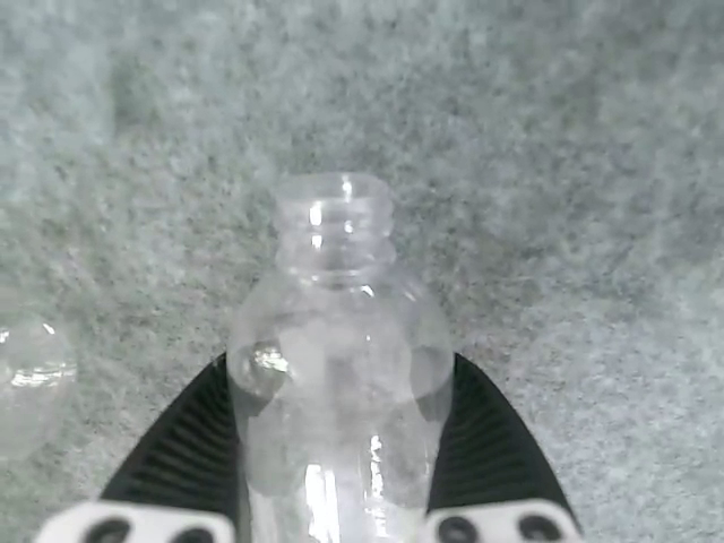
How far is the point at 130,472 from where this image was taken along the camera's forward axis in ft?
0.277

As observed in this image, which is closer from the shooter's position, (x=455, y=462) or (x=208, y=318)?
(x=455, y=462)

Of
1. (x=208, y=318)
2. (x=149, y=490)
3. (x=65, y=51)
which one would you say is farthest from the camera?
(x=208, y=318)

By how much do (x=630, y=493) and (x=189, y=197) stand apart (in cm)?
14.9

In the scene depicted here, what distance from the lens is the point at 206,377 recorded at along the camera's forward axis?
0.371ft

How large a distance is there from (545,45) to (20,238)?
0.427ft

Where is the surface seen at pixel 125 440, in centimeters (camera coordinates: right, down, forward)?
(-7.7, 5.3, 16.0)

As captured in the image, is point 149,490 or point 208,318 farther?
point 208,318

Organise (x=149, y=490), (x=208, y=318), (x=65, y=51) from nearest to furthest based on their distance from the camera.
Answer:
(x=149, y=490) → (x=65, y=51) → (x=208, y=318)

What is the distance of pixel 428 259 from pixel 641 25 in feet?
0.204

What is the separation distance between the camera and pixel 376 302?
0.115m

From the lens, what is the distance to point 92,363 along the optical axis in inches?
5.76

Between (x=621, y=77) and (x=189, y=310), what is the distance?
113 millimetres

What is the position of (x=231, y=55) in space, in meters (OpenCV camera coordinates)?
(-0.029, -0.044, 0.104)

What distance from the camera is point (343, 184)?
0.111m

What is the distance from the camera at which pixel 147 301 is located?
0.135m

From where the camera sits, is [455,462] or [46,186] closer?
[455,462]

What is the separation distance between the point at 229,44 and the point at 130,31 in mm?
20

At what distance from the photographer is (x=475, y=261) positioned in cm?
12.1

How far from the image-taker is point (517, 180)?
0.111 m

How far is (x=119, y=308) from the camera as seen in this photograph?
0.448 feet

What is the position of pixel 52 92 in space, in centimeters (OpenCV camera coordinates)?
(-6.9, -3.9, 11.1)
